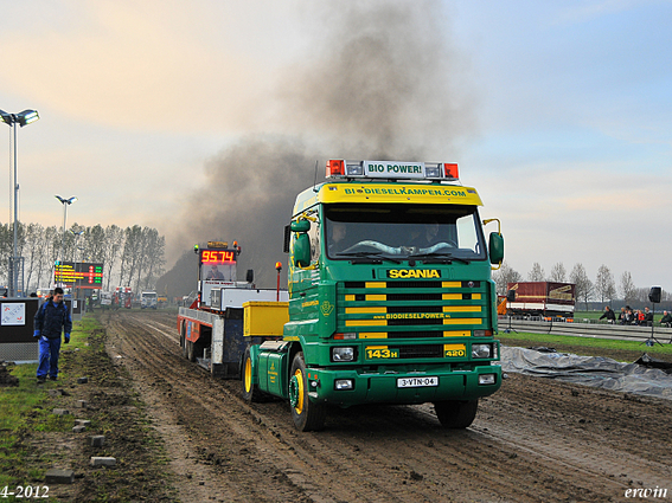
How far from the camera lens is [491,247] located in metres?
8.32

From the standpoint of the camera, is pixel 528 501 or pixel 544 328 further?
pixel 544 328

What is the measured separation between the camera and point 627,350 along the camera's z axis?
22.3 m

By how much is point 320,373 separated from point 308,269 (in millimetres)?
1511

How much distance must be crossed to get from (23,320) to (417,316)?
11991mm

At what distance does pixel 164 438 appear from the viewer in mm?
8149

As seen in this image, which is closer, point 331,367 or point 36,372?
point 331,367

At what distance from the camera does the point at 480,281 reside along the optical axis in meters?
8.03

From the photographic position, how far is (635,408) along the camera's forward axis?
34.8 ft

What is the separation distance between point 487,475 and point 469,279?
8.29ft

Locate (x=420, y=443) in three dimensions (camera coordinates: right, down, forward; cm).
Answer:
(108, 246, 797)

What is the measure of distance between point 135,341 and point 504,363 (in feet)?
55.0

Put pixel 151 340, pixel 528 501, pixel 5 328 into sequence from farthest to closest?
pixel 151 340 > pixel 5 328 > pixel 528 501

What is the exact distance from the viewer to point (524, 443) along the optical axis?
25.9 ft

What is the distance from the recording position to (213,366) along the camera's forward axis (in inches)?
586

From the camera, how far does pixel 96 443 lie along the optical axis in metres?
7.46

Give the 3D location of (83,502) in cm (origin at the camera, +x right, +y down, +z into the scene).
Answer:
(-218, 217, 541)

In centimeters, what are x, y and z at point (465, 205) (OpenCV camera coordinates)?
(176, -63, 847)

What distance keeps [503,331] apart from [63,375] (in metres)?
25.7

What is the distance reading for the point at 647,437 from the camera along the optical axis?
8238 millimetres

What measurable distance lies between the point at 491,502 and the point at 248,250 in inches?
2981

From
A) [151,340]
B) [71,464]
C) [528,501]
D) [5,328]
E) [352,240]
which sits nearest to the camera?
[528,501]

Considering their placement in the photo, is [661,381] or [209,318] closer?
[661,381]
